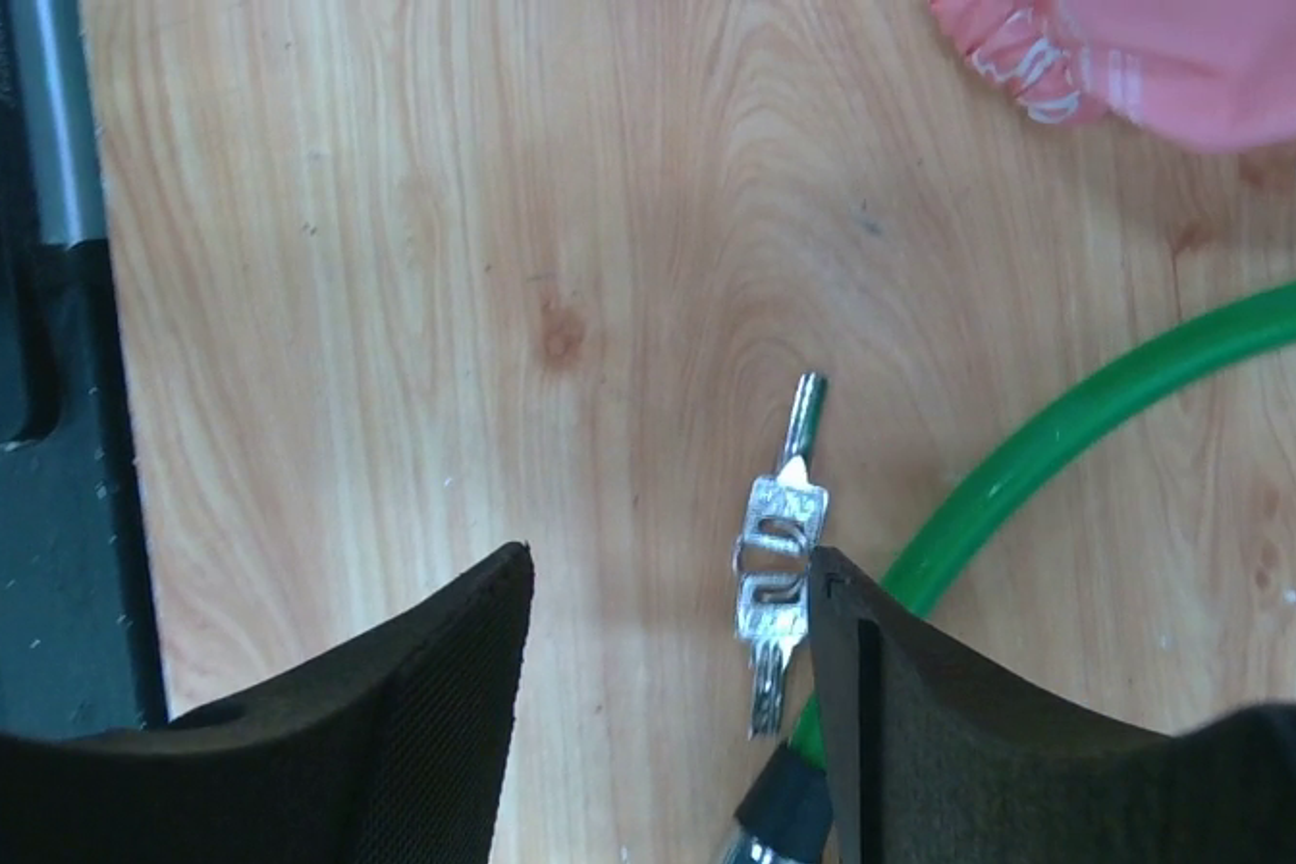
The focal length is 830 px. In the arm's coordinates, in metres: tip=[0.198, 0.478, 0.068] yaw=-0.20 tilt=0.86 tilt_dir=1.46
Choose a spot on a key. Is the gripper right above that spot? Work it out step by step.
Key: at (782, 562)
Spot straight below the gripper: (698, 538)
Offset right in the image ~ 0.019 m
Offset up in the image ~ -0.004 m
Image right, in the arm's axes = (cos(yaw), sin(yaw)) = (cos(-0.20), sin(-0.20)) = (0.980, -0.199)
Image up, in the arm's axes = (-sin(yaw), cos(yaw)) = (0.199, 0.980)
Move = offset right * image right + offset up * image up = 0.019 * (0.980, -0.199) + (-0.004) * (0.199, 0.980) = (0.018, -0.008) m
Goal = tip + move = (0.198, 0.478) + (0.018, -0.008) = (0.216, 0.470) m
Distance to move = sqrt(0.018**2 + (-0.008)**2) = 0.01970 m
Lined up (within 0.02 m)? 0.01970 < 0.02, so yes
